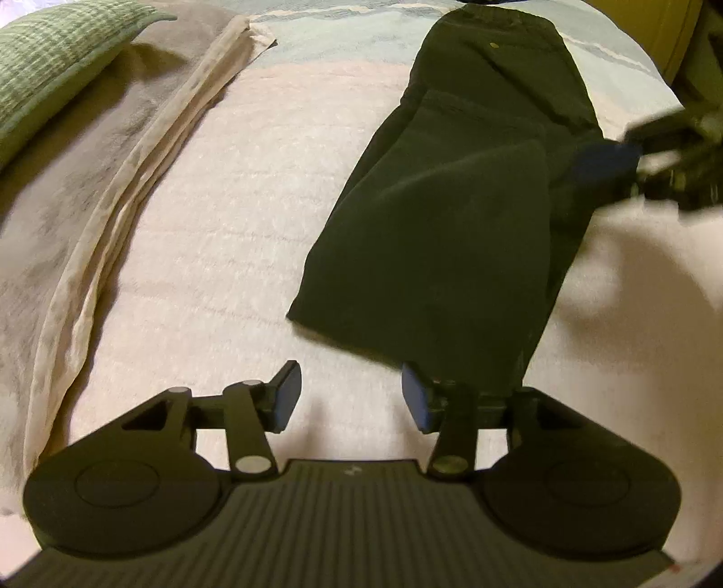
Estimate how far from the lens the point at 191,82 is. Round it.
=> 31 cm
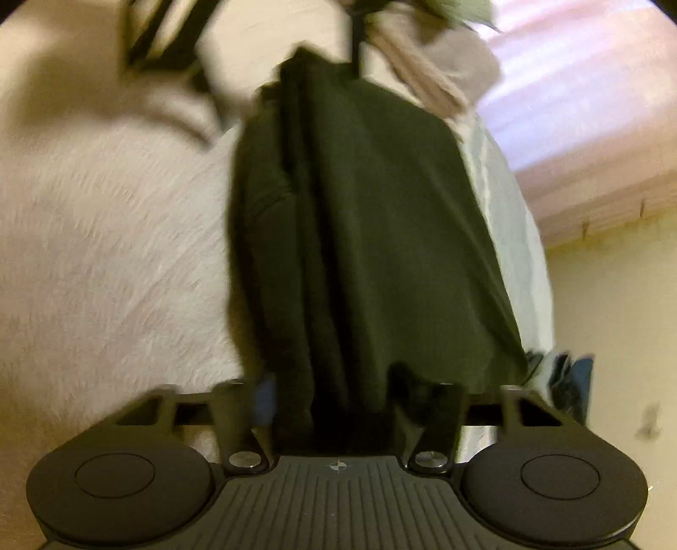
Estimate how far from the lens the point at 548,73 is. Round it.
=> 101 cm
